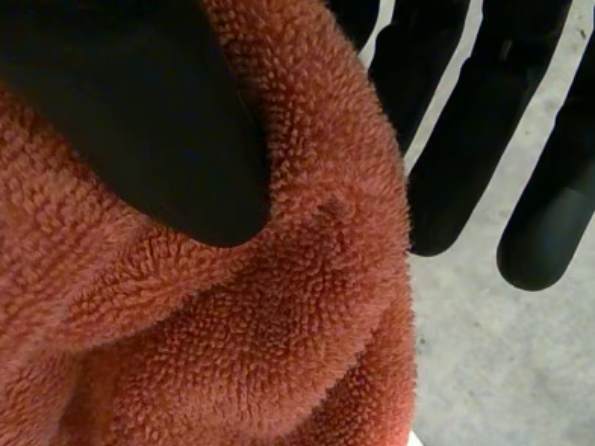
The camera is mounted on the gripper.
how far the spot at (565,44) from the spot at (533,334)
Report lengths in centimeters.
approximately 30.9 cm
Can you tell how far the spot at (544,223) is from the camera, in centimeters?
approximately 11.6 cm
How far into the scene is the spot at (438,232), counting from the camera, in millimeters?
approximately 130 mm
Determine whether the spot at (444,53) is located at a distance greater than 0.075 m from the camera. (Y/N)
Y
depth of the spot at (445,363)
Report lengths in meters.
approximately 0.662 m
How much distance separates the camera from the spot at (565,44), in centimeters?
approximately 61.6 cm
